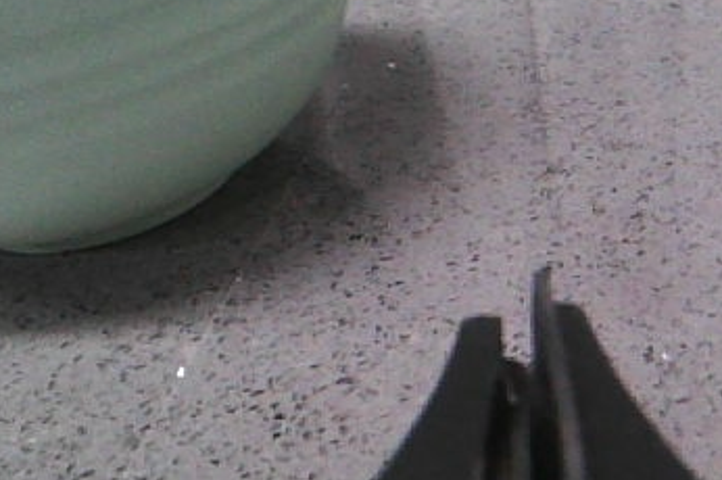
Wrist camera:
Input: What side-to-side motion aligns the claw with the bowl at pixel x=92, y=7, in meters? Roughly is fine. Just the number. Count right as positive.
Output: -0.09
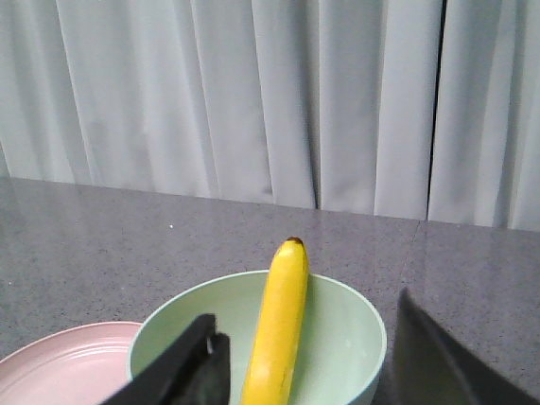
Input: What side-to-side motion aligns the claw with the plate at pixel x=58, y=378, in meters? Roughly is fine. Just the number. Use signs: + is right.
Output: -0.25
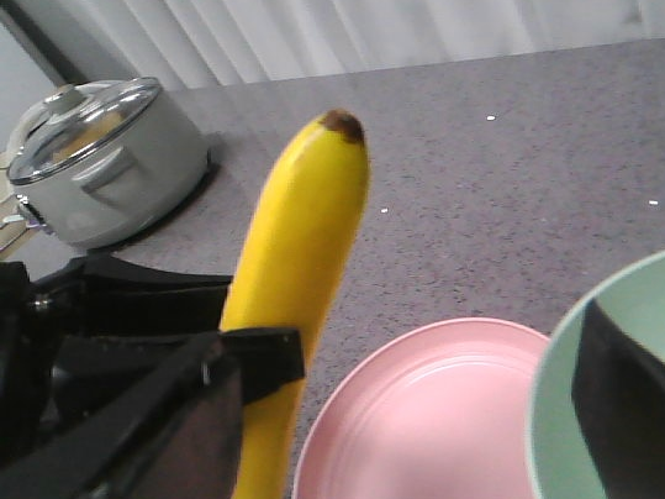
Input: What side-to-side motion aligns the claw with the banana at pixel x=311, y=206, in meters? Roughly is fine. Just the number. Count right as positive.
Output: -0.03
